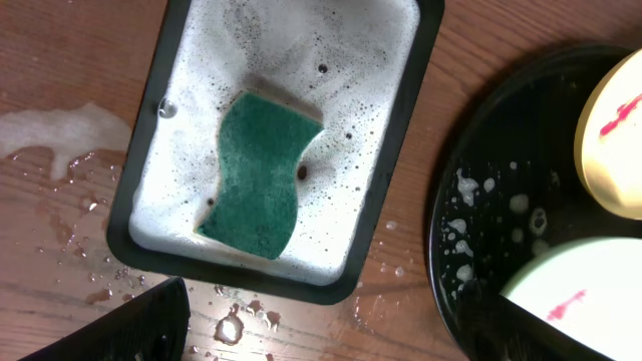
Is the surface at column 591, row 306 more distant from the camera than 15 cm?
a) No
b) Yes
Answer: b) Yes
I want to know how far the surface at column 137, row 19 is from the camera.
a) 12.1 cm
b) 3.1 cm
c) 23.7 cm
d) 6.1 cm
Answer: c) 23.7 cm
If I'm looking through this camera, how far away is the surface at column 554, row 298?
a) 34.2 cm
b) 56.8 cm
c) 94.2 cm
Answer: a) 34.2 cm
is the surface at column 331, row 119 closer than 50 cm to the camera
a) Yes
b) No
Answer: a) Yes
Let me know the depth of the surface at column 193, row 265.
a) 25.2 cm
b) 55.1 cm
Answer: a) 25.2 cm
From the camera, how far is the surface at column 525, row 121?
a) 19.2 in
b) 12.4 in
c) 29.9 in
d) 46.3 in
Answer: b) 12.4 in
